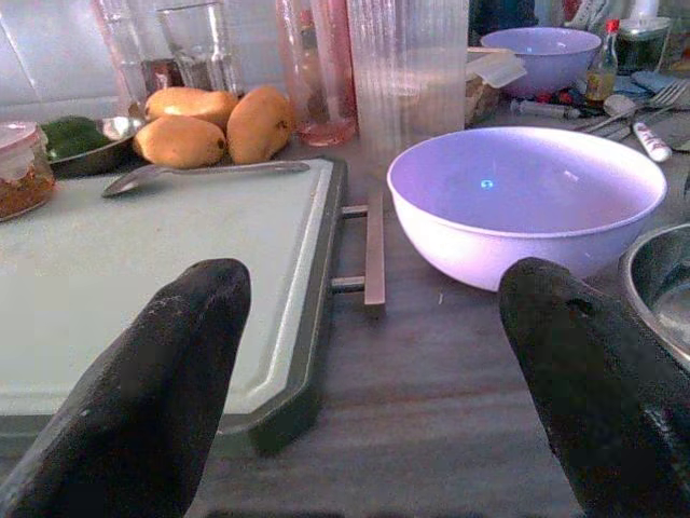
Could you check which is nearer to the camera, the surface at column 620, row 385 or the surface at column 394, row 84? the surface at column 620, row 385
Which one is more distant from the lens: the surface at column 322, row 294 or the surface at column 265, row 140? the surface at column 265, row 140
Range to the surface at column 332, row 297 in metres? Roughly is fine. 0.25 meters
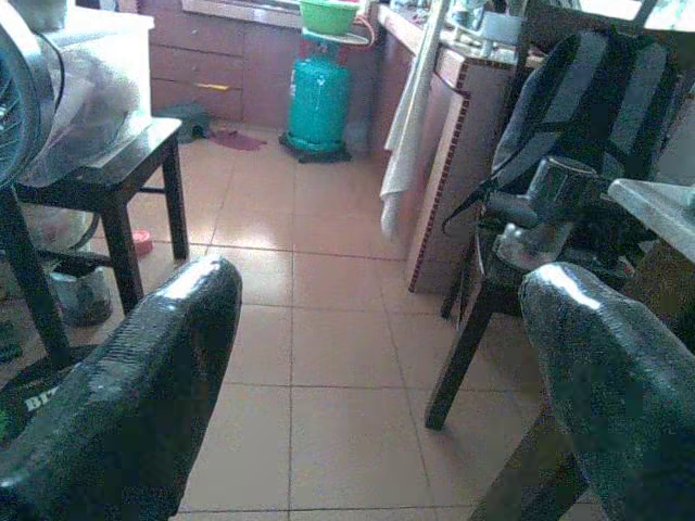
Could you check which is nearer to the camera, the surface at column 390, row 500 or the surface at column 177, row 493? the surface at column 177, row 493
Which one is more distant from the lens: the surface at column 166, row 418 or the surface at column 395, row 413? the surface at column 395, row 413
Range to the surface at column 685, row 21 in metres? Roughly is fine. 0.97 meters
